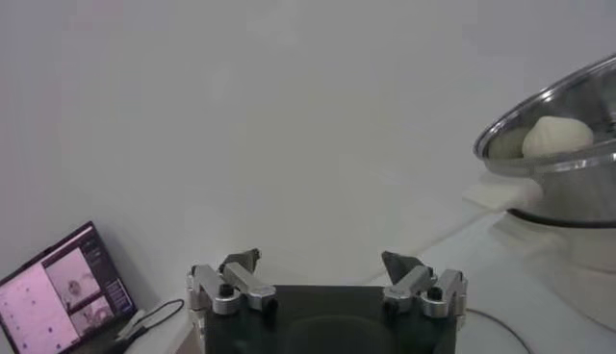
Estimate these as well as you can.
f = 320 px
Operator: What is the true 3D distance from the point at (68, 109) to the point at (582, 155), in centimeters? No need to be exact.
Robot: 87 centimeters
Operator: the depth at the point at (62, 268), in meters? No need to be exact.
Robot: 0.71 meters
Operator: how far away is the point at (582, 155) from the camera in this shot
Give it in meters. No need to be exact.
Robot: 0.25 meters
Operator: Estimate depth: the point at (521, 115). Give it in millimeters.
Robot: 437 millimeters
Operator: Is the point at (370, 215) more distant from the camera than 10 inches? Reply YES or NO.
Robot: YES
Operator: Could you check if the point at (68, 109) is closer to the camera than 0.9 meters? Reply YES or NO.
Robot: YES
